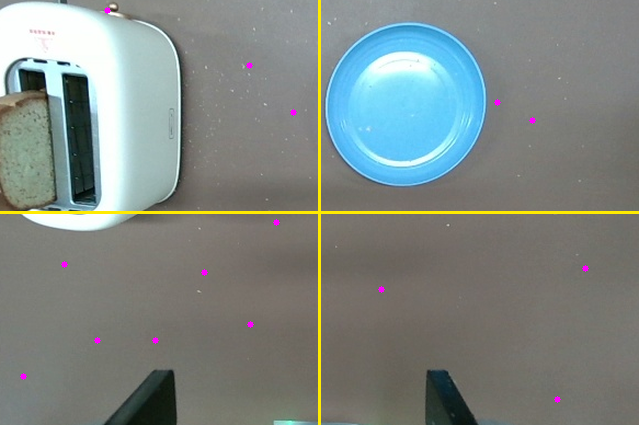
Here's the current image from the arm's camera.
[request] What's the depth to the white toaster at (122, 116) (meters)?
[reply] 0.416 m
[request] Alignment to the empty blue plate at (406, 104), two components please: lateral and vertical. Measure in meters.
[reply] Right by 0.108 m and up by 0.174 m
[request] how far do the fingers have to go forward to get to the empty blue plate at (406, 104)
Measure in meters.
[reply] 0.397 m
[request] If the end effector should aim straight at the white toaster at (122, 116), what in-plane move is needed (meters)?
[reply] Left by 0.195 m and up by 0.140 m
